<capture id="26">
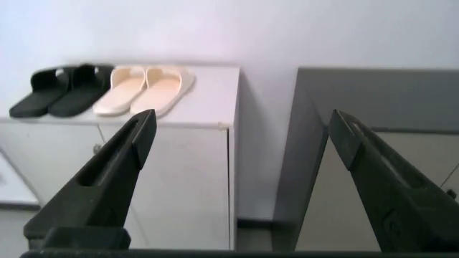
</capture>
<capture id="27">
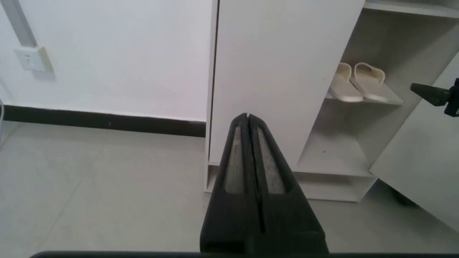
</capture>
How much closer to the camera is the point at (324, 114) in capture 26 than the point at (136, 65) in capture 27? 5.0 inches
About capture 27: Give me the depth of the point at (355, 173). About 17.4 inches
